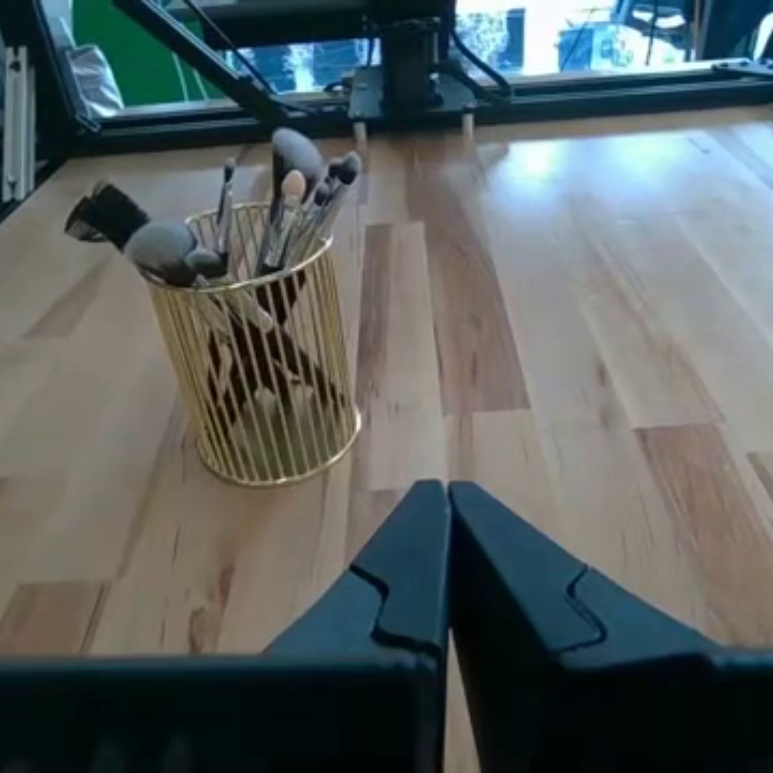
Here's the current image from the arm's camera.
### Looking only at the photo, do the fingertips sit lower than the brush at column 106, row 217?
Yes.

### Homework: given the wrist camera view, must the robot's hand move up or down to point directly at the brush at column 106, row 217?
Head up to aim at the brush at column 106, row 217.

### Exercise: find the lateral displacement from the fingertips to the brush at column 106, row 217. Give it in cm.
It comes to 11.6 centimetres to the left.

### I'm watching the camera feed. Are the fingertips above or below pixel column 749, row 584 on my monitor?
The fingertips appear above pixel column 749, row 584 in the image.

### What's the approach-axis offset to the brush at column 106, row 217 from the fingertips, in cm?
16.6 centimetres more.

